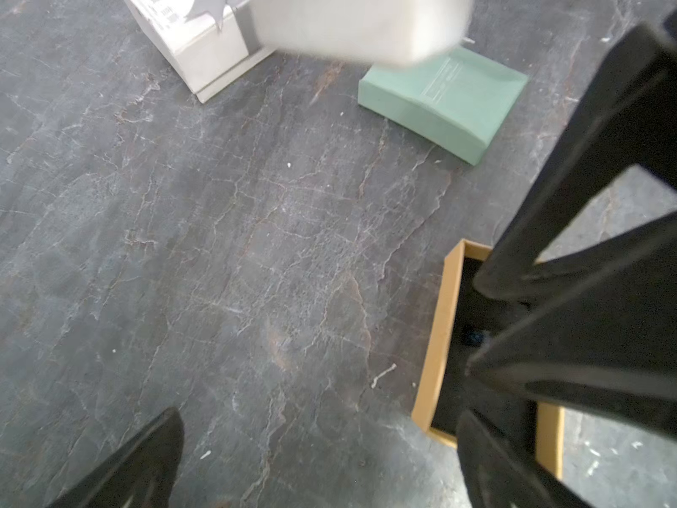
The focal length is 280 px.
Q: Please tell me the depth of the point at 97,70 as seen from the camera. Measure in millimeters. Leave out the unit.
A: 202
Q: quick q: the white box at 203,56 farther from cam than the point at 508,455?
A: yep
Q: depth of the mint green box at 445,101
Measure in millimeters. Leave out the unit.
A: 161
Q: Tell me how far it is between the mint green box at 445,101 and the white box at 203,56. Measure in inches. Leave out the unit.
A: 6
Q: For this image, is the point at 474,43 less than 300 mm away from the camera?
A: yep
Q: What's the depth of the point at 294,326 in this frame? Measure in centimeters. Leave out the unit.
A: 15
